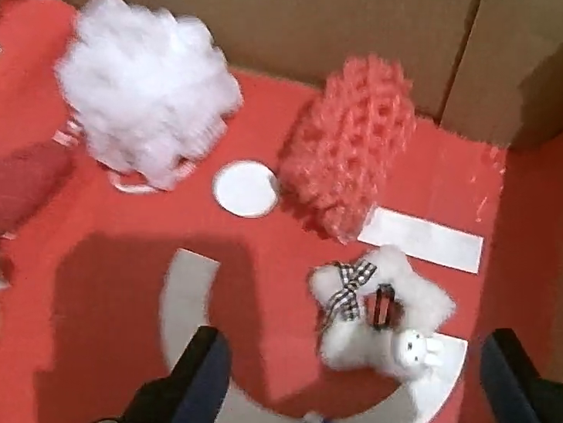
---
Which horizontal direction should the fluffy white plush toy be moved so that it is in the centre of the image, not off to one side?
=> Left.
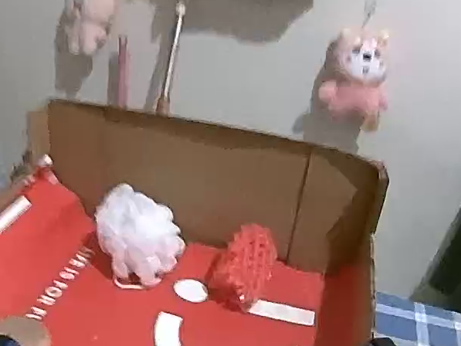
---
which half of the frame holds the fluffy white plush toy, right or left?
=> Left.
